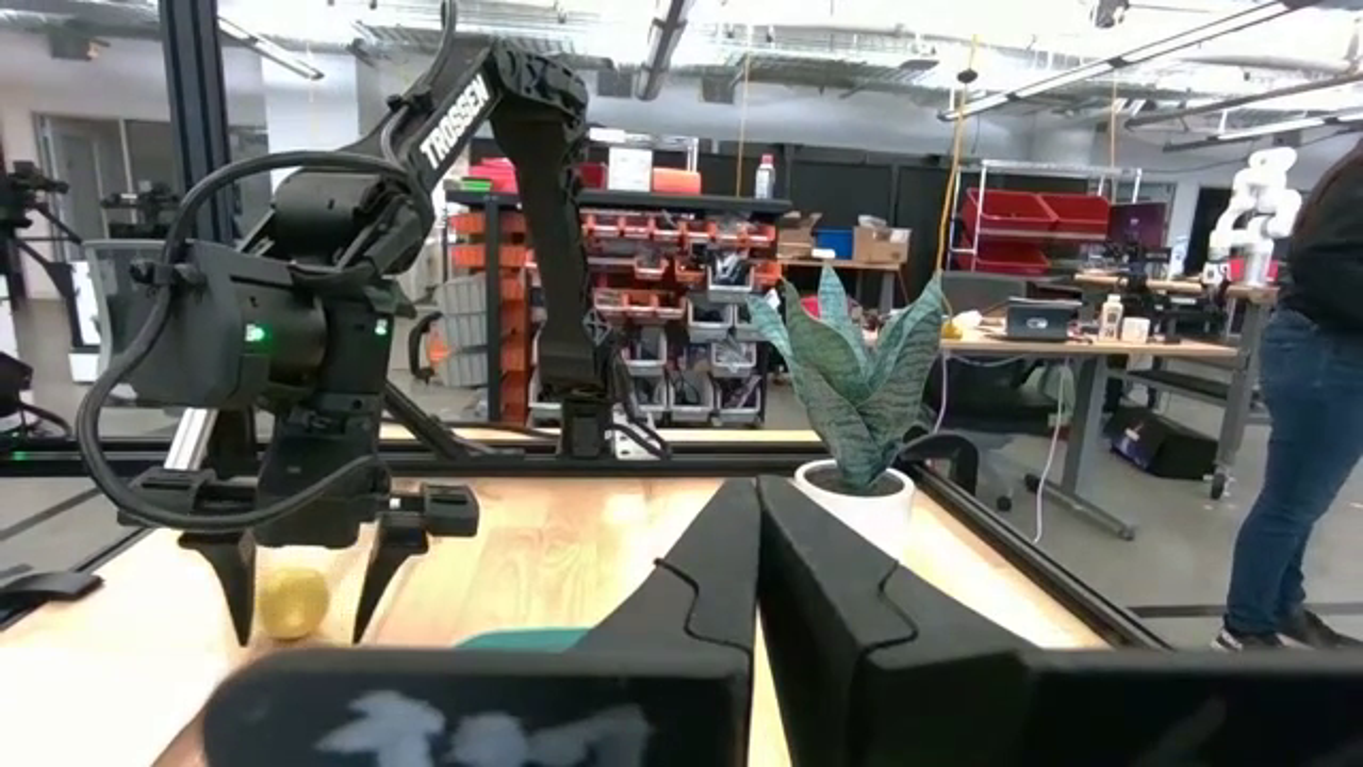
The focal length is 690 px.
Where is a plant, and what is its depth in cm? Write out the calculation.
Pixel: (859, 382)
Edges: (801, 398), (942, 319)
Apparent size = √((942 - 801)² + (398 - 319)²) = 162 px
True size ≈ 11.4 cm
Distance = focal length × true size / apparent size = 690 × 11.4 / 162 = 48.6 cm
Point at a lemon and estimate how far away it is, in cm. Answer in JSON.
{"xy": [290, 599], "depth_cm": 41.5}
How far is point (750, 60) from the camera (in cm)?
474.6
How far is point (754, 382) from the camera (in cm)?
242.2
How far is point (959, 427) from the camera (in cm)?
286.9
